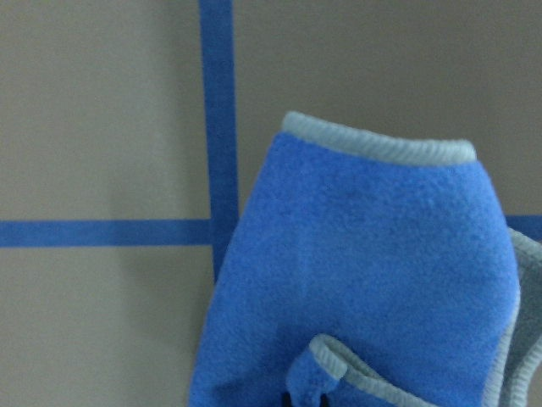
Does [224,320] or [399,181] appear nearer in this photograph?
[399,181]

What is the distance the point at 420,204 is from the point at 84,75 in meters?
0.107

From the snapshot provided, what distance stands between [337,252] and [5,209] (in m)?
0.114

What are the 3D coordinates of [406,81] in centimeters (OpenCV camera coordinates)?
(4.3, -3.8, 12.5)

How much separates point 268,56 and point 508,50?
0.076 metres

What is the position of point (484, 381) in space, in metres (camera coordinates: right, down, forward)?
(0.070, 0.059, 0.129)

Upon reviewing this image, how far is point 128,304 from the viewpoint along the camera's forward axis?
5.82 inches

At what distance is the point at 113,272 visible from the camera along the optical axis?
143mm

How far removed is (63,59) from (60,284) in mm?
79

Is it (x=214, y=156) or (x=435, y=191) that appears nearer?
(x=435, y=191)

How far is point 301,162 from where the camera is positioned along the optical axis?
4.12 inches

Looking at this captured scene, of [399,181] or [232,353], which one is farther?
[232,353]

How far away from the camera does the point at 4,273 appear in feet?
0.467

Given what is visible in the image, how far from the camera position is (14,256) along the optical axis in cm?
14.0

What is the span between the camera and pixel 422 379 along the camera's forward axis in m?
0.125

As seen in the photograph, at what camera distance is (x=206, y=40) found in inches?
4.72

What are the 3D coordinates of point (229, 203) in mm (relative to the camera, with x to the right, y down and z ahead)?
(-15, 0, 136)

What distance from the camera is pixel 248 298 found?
118 mm

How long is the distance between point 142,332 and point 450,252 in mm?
115

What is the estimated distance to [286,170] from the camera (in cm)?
10.7

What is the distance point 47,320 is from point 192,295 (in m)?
0.057
